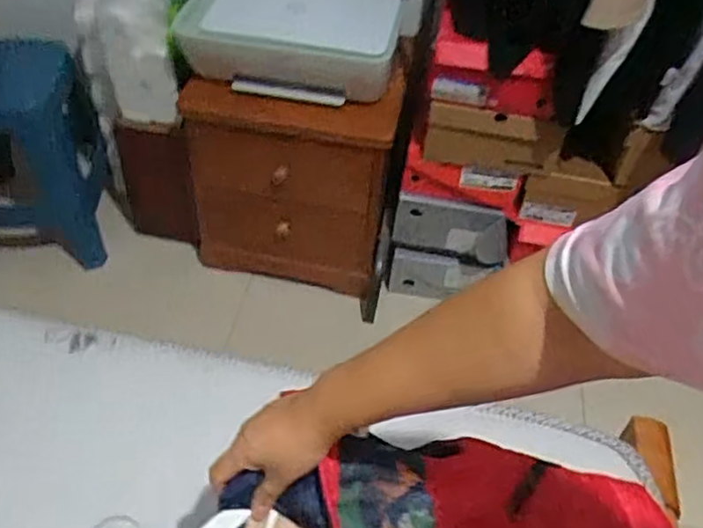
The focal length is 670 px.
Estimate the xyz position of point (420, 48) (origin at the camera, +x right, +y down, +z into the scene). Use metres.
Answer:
(0.145, -0.457, 1.409)

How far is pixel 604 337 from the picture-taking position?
40.5 cm

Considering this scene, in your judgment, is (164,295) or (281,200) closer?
(281,200)

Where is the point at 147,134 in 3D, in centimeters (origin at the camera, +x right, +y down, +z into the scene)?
(-45.1, -28.7, 144.9)

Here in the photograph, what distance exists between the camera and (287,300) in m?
1.593

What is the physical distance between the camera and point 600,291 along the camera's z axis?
39.3 cm

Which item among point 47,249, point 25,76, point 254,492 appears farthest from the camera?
point 47,249

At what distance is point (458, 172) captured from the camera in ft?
4.346

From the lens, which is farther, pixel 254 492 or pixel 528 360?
pixel 254 492

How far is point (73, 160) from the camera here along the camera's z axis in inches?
67.59

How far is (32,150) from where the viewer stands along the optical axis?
1.665 meters

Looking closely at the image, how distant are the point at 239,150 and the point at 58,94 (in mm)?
543

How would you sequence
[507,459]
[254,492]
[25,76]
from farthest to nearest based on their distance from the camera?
[25,76], [507,459], [254,492]

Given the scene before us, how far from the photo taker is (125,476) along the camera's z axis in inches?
33.39

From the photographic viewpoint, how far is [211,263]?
1570 millimetres

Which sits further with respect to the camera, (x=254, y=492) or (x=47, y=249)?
(x=47, y=249)

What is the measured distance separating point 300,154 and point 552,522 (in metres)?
0.813

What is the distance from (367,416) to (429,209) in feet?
3.014

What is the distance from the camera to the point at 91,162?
171.4 cm

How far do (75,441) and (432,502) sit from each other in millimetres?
468

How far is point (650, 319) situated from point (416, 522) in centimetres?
34.3

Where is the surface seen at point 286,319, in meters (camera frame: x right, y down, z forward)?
(-0.156, 0.132, 1.605)

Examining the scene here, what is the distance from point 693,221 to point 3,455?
0.805 m
